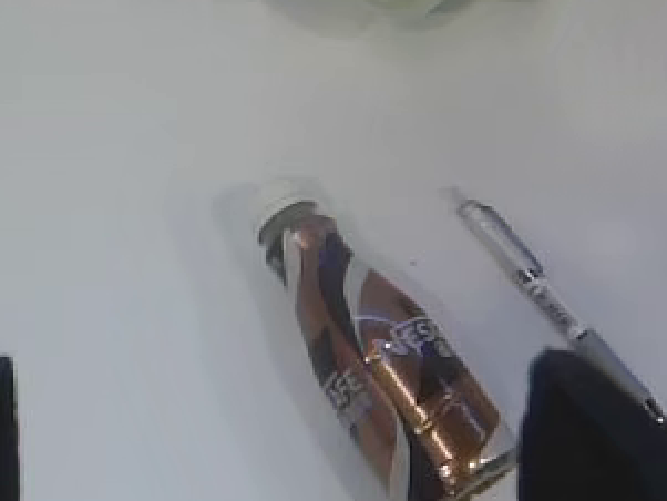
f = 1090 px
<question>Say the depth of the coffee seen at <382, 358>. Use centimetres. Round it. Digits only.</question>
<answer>46</answer>
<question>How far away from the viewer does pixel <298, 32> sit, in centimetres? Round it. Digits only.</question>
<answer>59</answer>
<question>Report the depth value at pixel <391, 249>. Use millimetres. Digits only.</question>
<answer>545</answer>
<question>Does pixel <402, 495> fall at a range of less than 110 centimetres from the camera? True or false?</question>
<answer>True.</answer>
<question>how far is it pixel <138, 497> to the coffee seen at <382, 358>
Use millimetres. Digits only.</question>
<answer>126</answer>
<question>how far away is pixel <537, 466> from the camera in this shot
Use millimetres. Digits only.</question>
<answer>118</answer>
